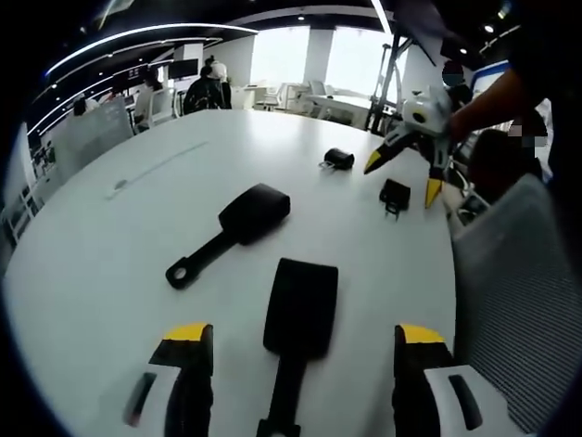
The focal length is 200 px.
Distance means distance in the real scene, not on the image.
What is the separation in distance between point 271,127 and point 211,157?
24.3 centimetres

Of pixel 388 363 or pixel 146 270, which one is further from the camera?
pixel 146 270

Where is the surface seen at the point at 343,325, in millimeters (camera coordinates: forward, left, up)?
(138, -42, -86)

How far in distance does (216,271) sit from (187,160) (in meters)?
0.28

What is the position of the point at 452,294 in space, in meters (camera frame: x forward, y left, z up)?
(0.154, -0.183, -0.084)

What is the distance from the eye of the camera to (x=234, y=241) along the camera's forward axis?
0.649 ft

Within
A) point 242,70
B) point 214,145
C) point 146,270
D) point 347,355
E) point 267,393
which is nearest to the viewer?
point 267,393

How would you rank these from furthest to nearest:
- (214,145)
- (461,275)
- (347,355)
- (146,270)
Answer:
(214,145) → (461,275) → (146,270) → (347,355)

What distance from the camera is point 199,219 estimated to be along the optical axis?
8.73 inches

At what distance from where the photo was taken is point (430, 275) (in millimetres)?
175

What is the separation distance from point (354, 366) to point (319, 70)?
474.9 centimetres

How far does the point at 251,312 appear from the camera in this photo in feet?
0.47

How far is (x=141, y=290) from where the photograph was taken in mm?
142

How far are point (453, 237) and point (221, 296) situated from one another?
332mm

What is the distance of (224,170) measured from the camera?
316 millimetres

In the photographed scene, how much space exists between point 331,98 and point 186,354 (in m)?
2.21

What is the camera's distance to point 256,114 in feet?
2.21

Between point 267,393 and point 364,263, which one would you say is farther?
point 364,263

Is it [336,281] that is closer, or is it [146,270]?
[336,281]

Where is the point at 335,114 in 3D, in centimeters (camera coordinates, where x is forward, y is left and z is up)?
(227.6, -57.0, 137.6)

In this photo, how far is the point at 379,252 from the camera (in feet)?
0.65

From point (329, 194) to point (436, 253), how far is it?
171 millimetres

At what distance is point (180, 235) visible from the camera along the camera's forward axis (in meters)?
0.20
